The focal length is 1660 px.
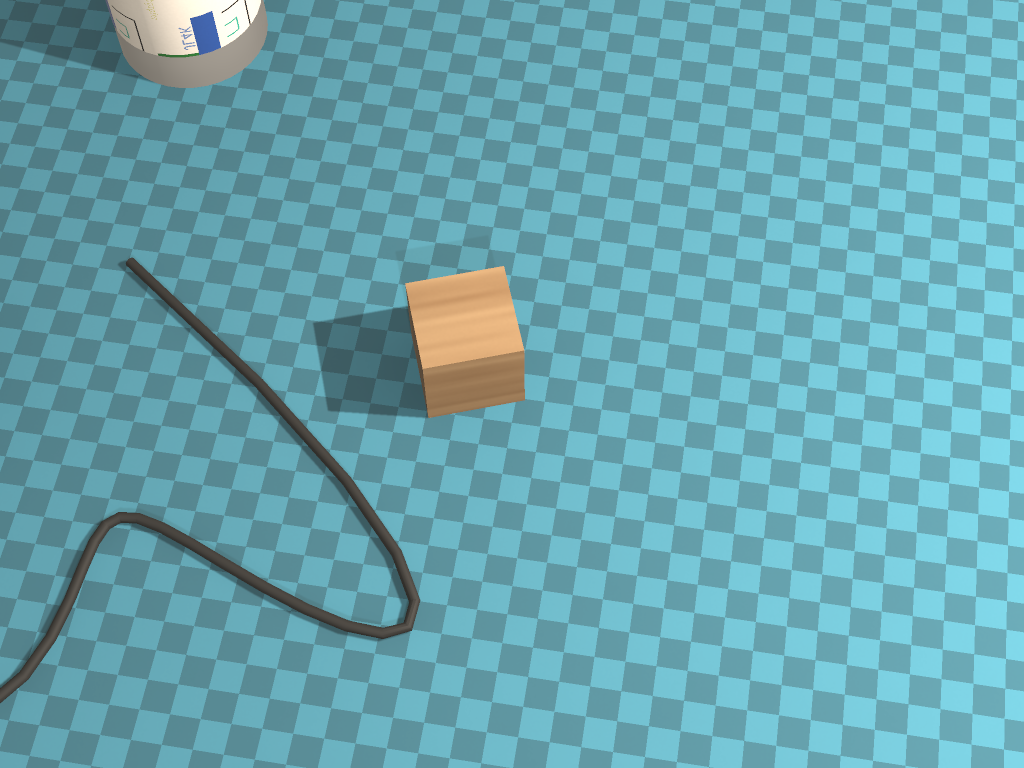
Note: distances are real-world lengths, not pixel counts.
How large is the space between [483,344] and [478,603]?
0.071 meters

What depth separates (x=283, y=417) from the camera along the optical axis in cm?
47.6

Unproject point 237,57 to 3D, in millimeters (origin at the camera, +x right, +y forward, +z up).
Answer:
(-88, 536, 105)

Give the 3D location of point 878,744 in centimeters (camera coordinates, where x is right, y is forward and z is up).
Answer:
(9.5, 42.9, -9.3)

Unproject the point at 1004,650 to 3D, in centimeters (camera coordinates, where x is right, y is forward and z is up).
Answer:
(13.1, 44.1, -7.1)

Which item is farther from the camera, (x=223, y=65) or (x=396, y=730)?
(x=223, y=65)

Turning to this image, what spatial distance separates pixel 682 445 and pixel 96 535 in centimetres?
16.5

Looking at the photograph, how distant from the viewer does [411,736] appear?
1.417ft

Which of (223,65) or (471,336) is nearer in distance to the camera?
(471,336)

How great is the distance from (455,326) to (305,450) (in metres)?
0.057

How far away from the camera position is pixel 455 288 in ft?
1.528

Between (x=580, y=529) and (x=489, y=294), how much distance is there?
0.070m

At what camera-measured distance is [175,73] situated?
1.747 feet

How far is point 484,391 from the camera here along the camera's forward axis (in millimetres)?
471

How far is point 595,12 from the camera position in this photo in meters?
0.552

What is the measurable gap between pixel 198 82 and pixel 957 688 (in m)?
0.298

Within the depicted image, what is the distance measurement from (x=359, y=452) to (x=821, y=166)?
172 mm

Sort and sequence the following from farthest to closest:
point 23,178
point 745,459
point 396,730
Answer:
point 23,178 → point 745,459 → point 396,730

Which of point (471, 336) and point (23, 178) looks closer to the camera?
point (471, 336)

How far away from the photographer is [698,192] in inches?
20.30

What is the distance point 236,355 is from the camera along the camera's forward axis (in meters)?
0.486

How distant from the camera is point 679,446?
472mm

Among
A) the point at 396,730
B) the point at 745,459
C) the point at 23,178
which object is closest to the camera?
the point at 396,730
